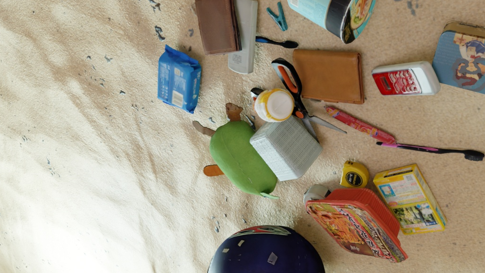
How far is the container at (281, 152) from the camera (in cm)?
88.0
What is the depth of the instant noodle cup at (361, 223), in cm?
87.5
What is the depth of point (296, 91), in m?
0.85
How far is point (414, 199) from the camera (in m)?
0.83
